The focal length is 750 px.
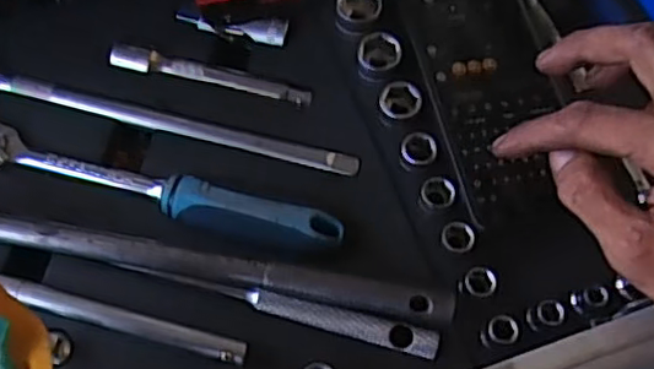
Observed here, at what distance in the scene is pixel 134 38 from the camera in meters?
0.46

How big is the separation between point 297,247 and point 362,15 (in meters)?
0.15

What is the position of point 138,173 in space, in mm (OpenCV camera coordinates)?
(-109, -6, 426)

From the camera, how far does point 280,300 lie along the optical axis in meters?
0.39

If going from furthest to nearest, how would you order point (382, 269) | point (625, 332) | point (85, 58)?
point (85, 58), point (382, 269), point (625, 332)

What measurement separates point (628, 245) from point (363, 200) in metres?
0.14

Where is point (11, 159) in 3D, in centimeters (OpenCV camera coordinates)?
(-18.1, -1.4, 41.8)

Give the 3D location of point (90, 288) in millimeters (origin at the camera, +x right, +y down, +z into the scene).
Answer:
(-129, 57, 401)

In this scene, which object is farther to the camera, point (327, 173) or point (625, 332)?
point (327, 173)

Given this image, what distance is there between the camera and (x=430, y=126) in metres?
0.43

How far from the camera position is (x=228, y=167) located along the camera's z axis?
1.399 feet

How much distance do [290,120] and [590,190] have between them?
17.3 centimetres

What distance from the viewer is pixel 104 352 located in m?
0.39

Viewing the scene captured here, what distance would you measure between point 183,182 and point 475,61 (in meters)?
0.18

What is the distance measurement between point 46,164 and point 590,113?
0.29m

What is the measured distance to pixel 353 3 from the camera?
1.537 feet

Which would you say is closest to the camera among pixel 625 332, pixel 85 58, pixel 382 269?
pixel 625 332

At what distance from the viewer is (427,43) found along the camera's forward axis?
448 millimetres

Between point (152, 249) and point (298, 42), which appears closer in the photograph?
point (152, 249)

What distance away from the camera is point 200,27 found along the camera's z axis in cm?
46.5

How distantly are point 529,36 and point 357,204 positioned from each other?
0.15 metres

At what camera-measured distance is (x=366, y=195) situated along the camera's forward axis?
0.42 m
